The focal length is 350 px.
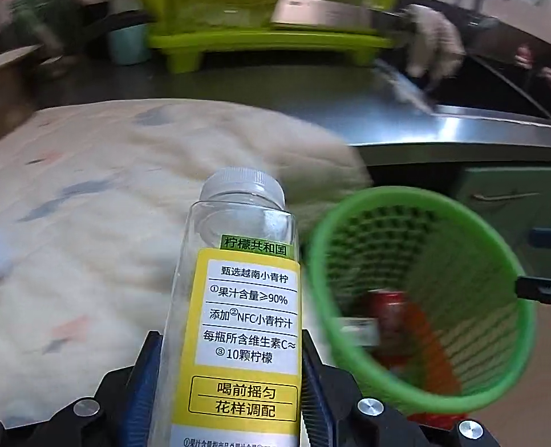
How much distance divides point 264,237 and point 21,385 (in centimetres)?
20.3

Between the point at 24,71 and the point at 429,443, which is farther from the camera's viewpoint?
the point at 24,71

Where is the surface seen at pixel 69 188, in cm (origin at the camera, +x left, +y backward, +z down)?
(19.3, -29.1, -3.7)

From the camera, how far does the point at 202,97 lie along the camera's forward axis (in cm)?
42.3

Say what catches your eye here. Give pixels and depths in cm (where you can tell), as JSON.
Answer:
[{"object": "empty clear plastic bottle", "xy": [243, 339]}, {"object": "quilted cloth", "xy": [65, 179], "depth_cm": 29.9}, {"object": "green mesh basket", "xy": [494, 247]}]

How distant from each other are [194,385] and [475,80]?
869 mm

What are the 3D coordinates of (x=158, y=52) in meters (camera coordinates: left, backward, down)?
(0.190, -0.531, -0.299)

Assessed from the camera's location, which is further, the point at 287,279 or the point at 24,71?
the point at 24,71

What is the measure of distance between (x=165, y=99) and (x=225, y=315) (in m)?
0.37

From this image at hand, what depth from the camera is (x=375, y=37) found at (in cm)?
48.7

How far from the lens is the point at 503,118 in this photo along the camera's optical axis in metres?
0.49

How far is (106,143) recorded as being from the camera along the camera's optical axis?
32.9 cm

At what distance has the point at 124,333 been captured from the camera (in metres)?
0.20

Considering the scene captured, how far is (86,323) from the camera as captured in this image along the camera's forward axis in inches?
8.24

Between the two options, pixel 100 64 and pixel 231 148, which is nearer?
pixel 231 148

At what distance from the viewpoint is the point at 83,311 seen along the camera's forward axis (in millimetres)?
215

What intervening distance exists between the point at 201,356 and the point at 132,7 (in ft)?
1.78

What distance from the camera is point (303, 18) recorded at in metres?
0.44
